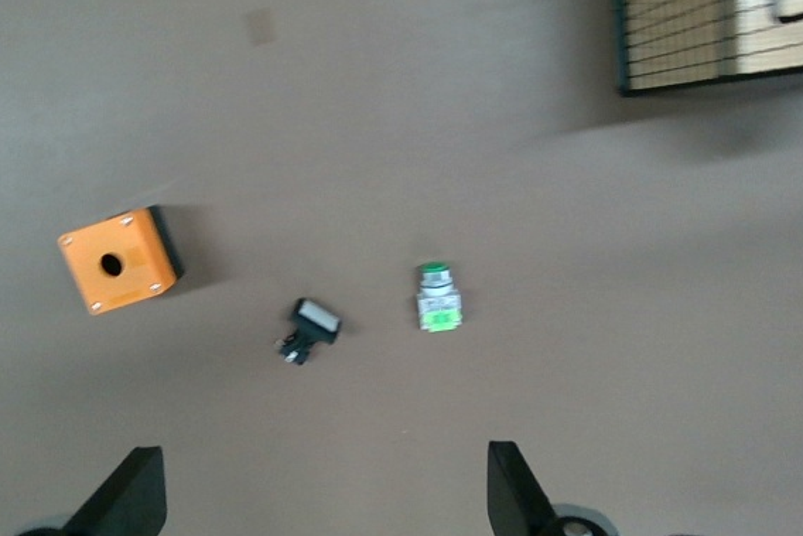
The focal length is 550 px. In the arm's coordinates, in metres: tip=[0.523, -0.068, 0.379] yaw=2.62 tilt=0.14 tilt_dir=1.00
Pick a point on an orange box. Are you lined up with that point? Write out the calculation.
Orange box: at (120, 263)
Spot straight below the gripper: (357, 225)
Gap right in the image ~ -0.215 m
Gap up in the image ~ -0.022 m
Image right, in the arm's axes = (cos(yaw), sin(yaw)) = (cos(2.62), sin(2.62)) = (-0.867, 0.498)
Image up, in the arm's axes = (-sin(yaw), cos(yaw)) = (-0.498, -0.867)
Move = gap right * image right + gap up * image up = -0.215 * (-0.867, 0.498) + (-0.022) * (-0.498, -0.867) = (0.197, -0.088) m
Target = tip + move = (0.523, -0.068) + (0.197, -0.088) = (0.720, -0.156) m
Distance to move = sqrt(0.197**2 + (-0.088)**2) = 0.216 m
Lined up (within 0.02 m)? 0.216 >= 0.02, so no
